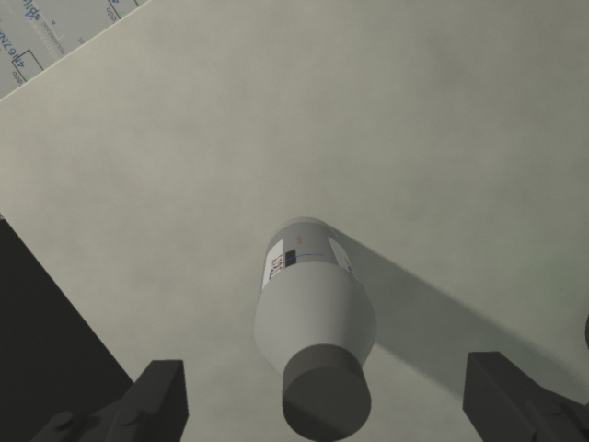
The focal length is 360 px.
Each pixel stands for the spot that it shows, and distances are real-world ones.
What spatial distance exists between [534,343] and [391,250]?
144 mm

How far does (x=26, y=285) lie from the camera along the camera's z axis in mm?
649

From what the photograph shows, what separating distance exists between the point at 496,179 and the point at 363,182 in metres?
0.095

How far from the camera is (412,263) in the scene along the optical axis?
27.5cm

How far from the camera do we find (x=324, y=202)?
26.2 cm

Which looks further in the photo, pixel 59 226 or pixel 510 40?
pixel 59 226

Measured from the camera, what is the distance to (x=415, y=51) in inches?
9.40

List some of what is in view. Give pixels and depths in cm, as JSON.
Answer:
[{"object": "bottle", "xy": [316, 330], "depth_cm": 13.9}]

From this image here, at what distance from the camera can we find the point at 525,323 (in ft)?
0.951

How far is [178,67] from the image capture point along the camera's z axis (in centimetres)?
23.7

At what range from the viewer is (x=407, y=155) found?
255 millimetres

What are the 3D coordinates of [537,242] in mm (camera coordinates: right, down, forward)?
(181, 16, 273)

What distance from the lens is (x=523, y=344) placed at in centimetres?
29.4

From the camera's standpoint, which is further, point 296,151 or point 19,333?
point 19,333

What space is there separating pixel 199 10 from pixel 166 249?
0.163 metres

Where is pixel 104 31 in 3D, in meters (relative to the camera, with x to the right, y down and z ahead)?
(-0.122, -0.122, 0.231)

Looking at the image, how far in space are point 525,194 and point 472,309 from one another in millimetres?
95
